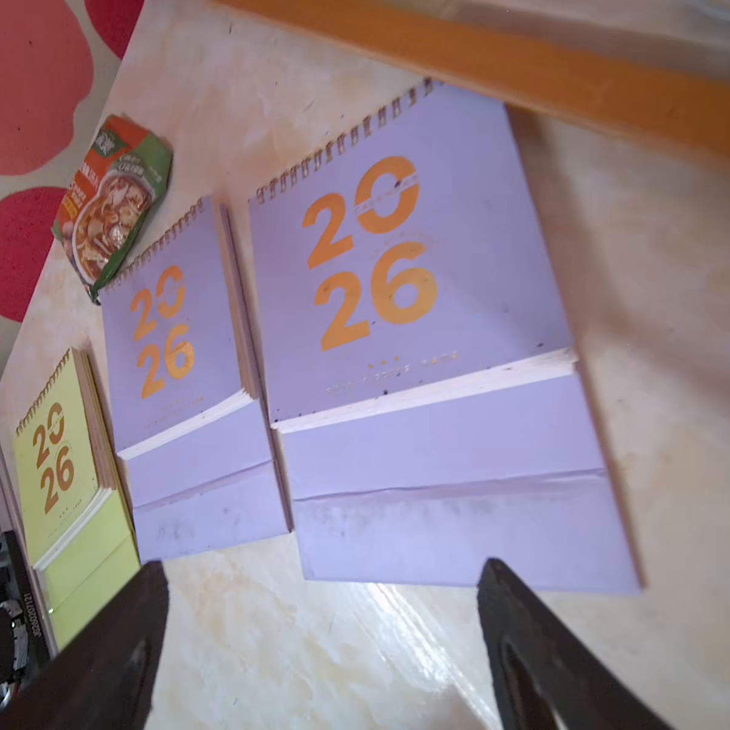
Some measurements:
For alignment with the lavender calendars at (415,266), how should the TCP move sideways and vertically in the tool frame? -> Translate 4.6cm right and 3.4cm up.
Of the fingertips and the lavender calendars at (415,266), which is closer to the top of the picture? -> The lavender calendars at (415,266) is nearer the top of the picture than the fingertips.
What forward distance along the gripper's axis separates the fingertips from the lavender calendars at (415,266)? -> It's 13.6cm.
